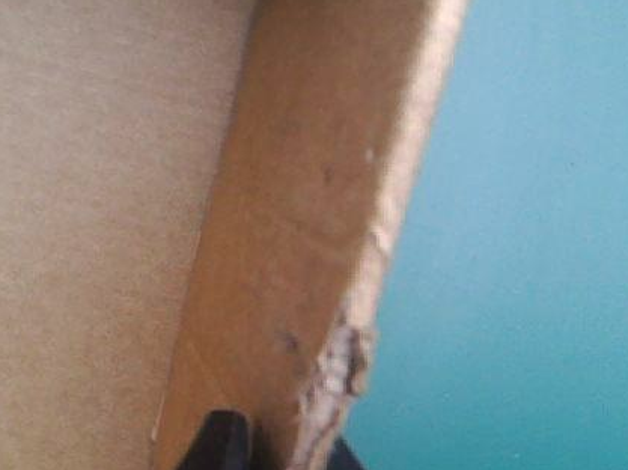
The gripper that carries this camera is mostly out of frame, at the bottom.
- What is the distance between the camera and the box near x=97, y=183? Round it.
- Around 19cm.
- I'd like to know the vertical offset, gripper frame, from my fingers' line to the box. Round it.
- You need 3cm up.
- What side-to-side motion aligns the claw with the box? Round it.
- 4cm to the left, roughly.
